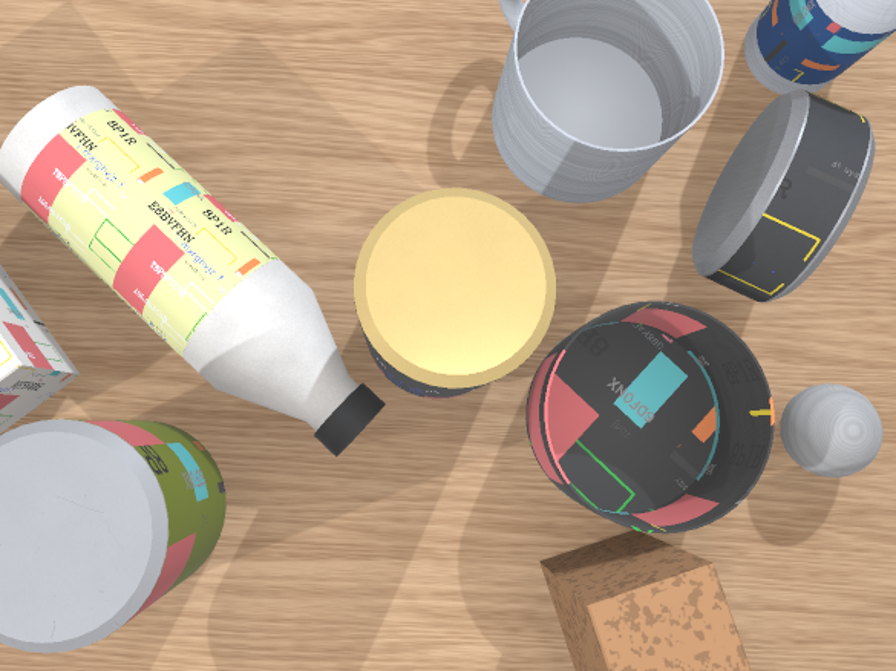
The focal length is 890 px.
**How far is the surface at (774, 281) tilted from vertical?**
23°

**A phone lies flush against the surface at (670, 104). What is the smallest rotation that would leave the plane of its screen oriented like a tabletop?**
90°

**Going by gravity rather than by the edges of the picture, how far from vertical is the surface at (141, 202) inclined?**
77°

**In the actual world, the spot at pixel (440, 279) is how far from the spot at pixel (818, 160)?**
0.156 meters

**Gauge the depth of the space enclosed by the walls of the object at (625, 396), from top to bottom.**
0.056 meters

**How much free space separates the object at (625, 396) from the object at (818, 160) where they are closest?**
0.020 meters

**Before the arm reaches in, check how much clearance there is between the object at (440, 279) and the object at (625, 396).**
0.015 meters

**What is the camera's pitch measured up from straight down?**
7°

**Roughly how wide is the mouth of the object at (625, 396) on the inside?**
0.087 meters

